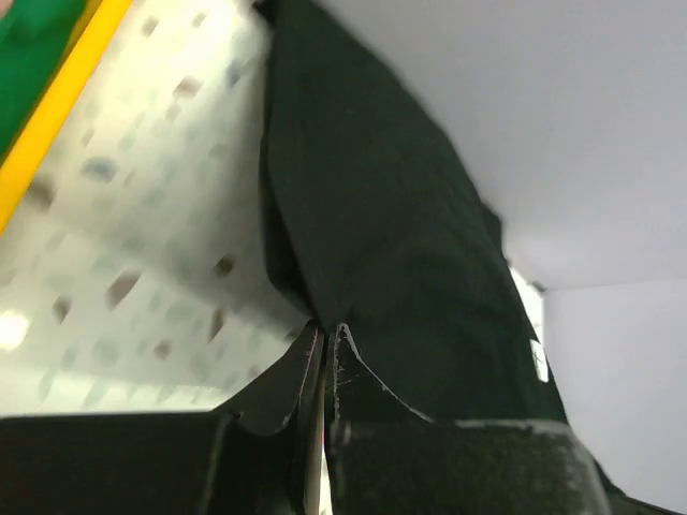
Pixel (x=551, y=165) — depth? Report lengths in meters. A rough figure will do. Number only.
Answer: 0.57
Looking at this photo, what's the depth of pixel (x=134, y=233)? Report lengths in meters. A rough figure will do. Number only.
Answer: 0.28
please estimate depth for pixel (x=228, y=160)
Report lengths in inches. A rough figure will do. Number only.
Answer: 14
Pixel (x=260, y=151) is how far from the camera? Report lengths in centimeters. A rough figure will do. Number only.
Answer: 38
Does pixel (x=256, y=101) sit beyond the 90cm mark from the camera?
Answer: Nope
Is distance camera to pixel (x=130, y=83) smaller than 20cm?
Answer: Nope
